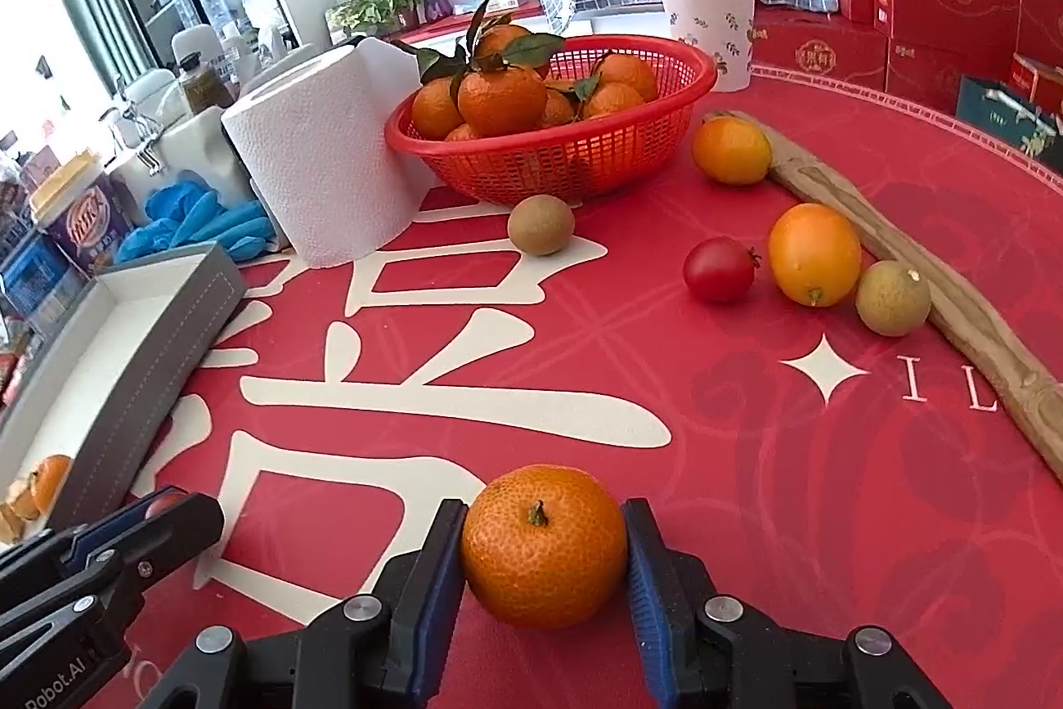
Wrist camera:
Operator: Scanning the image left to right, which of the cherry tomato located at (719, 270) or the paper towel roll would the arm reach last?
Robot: the cherry tomato
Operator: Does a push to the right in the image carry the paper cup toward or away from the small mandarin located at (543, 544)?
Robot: away from
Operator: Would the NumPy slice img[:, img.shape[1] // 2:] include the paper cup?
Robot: yes
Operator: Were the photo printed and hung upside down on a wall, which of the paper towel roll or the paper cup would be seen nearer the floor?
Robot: the paper cup
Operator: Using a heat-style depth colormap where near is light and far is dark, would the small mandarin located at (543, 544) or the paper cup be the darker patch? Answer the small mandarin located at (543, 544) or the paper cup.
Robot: the paper cup
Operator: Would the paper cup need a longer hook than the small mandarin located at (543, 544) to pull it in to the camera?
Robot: yes
